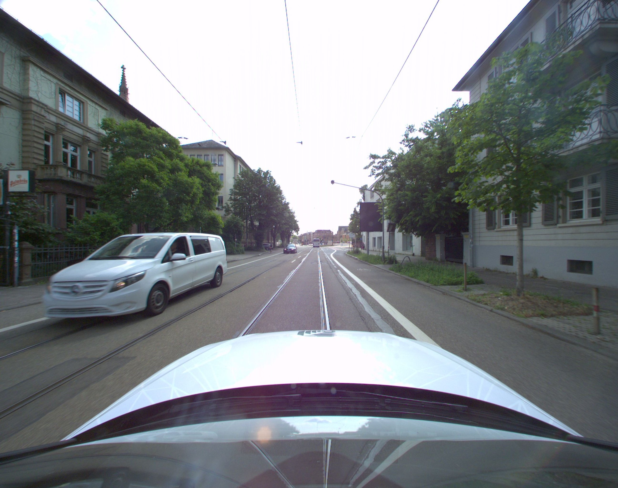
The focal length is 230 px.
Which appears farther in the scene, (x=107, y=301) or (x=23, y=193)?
(x=23, y=193)

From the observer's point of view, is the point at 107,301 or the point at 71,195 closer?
the point at 107,301

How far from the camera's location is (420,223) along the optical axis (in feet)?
48.6

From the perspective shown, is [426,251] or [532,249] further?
[426,251]

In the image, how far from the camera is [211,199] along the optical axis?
19724 millimetres

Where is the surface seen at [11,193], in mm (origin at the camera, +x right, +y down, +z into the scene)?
(-10954, -1755, 8378)

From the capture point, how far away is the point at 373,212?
80.6 feet

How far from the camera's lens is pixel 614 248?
279 inches

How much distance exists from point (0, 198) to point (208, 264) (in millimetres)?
8403

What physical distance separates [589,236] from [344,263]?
12.9m

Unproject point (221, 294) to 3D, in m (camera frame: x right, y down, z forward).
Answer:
(-2.82, 1.57, 7.09)

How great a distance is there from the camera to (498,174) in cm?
610

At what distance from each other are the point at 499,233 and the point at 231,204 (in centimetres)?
4127

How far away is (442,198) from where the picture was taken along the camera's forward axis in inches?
524

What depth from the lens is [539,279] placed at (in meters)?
8.90

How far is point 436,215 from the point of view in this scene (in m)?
15.4

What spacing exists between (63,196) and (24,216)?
644 centimetres

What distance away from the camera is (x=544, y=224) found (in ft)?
30.4

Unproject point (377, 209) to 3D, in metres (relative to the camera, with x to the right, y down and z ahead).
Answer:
(6.81, -3.48, 24.47)

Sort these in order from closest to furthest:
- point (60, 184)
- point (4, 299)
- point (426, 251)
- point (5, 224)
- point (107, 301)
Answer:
1. point (107, 301)
2. point (4, 299)
3. point (5, 224)
4. point (60, 184)
5. point (426, 251)

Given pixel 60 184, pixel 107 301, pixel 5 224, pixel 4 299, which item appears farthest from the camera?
pixel 60 184

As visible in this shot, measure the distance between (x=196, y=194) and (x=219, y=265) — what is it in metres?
11.0

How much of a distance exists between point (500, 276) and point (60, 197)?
23488 millimetres
